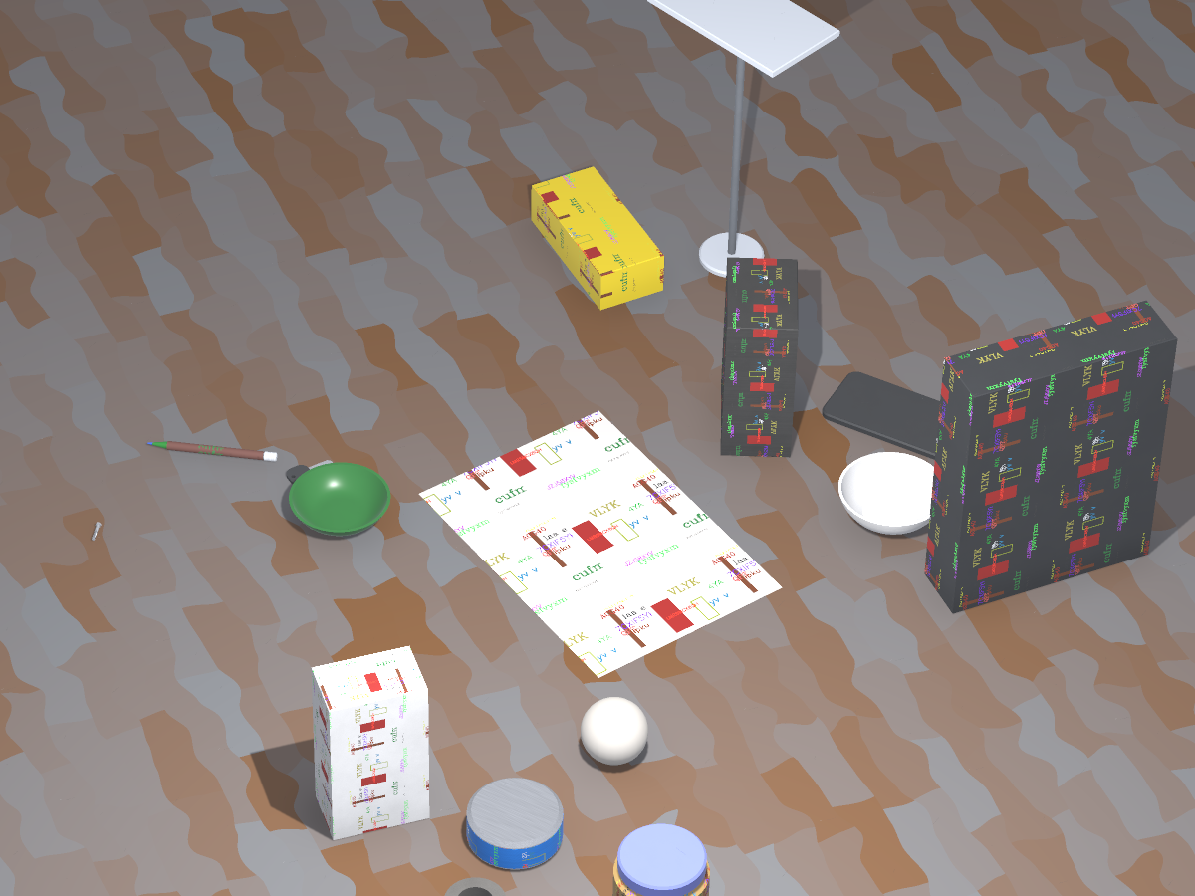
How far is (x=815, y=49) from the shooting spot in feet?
14.548

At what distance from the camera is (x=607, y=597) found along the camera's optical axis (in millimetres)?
4314

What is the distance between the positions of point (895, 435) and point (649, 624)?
13.78 inches

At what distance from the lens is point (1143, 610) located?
4.314 m

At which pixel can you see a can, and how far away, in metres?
(514, 823), 4.054 metres

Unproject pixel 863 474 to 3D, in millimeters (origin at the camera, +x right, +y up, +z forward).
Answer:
(254, -25, 4416)

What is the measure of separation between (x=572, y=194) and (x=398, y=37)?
0.369m

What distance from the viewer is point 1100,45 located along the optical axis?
4.947 meters

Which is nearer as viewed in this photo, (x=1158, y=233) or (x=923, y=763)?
(x=923, y=763)

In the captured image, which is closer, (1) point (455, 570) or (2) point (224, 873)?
(2) point (224, 873)

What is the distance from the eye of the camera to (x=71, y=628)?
427.1 centimetres

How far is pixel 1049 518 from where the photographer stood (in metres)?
4.274

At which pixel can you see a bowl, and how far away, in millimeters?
(888,492), 4421 millimeters

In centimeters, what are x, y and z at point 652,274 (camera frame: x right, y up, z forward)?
(5.5, 17.3, 461.6)

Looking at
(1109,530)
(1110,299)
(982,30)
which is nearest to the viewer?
(1109,530)

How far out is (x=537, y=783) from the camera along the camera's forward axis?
4.091 meters

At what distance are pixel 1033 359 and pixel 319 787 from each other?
2.442 ft

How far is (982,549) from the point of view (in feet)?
13.984

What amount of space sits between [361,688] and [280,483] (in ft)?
1.550
